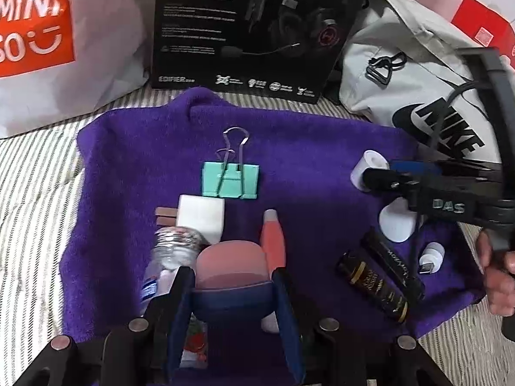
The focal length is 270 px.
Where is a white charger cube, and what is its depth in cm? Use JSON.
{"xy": [201, 216], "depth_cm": 16.3}
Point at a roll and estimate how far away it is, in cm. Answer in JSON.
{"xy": [367, 166], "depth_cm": 22.1}
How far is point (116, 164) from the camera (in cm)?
18.5
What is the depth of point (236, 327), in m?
0.155
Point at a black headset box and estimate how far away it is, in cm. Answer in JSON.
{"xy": [259, 2], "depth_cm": 19.8}
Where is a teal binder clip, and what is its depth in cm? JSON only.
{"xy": [230, 177], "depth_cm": 19.8}
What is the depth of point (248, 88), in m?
0.289
